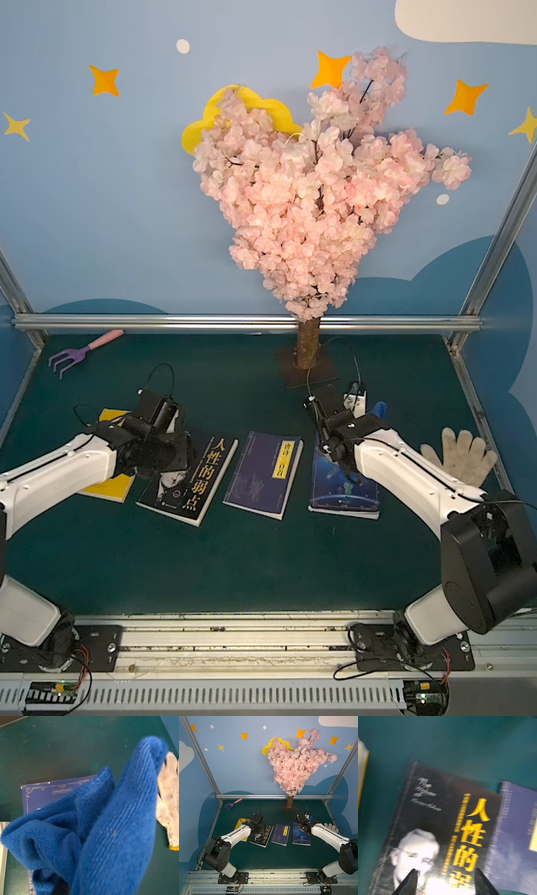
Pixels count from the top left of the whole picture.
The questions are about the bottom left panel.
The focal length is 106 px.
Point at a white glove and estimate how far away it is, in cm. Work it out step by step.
Pixel: (177, 804)
Edge pixels: (174, 754), (178, 850)
Span in the image = √((178 − 174)² + (850 − 754)²) = 96 px
Actual span ≈ 22.0 cm
Distance from the camera = focal length × actual span / span in the image = 106 × 22.0 / 96 = 24.3 cm
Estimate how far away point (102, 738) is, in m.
0.27
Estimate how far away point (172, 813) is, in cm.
24.3
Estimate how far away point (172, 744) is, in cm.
29.8
